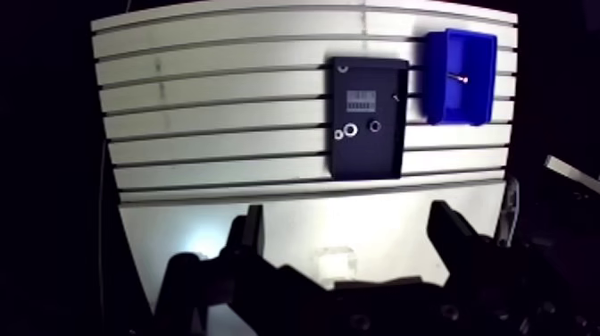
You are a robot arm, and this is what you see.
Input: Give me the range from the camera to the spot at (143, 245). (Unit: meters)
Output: 0.633 m
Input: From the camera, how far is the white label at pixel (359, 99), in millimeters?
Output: 558 mm
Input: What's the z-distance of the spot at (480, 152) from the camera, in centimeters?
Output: 61.2 cm
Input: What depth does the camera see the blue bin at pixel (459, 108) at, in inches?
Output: 22.6 in
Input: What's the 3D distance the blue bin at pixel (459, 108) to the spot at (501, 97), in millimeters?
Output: 107 mm
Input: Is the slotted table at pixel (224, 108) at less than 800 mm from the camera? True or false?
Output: True
